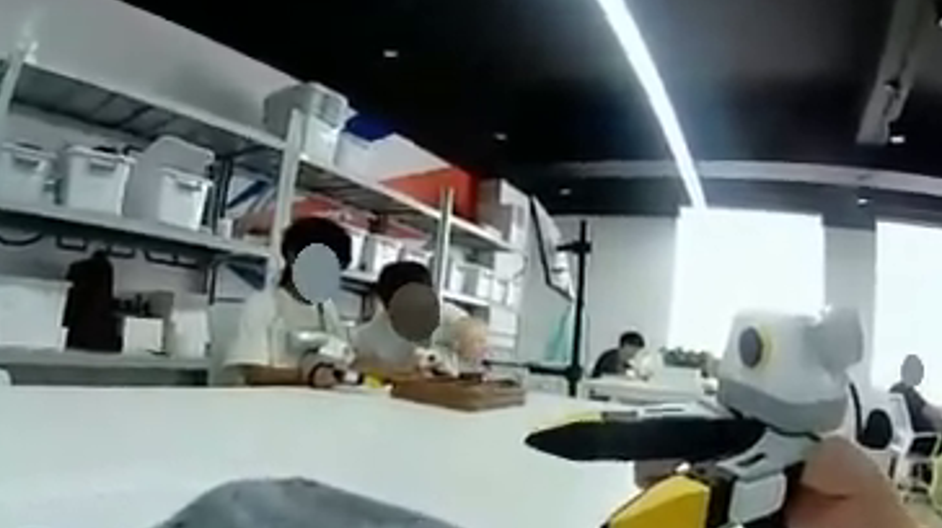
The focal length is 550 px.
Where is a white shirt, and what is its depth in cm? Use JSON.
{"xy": [273, 314], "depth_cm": 175.6}
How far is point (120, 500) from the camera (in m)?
0.414
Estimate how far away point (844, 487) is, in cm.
24.7
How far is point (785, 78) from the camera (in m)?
2.834
